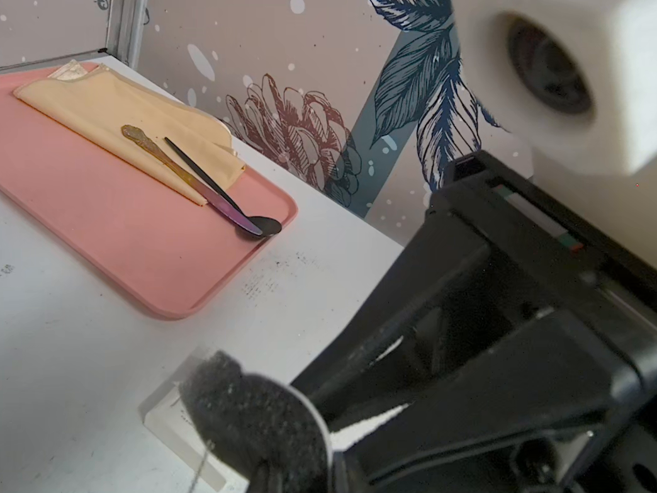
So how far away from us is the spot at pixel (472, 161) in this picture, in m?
0.146 m
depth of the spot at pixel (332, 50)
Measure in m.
0.631 m
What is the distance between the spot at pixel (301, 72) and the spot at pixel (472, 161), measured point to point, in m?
0.574 m
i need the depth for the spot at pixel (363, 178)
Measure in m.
0.717 m
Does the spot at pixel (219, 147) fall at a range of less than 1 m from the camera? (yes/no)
Yes
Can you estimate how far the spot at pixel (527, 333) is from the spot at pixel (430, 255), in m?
0.033 m
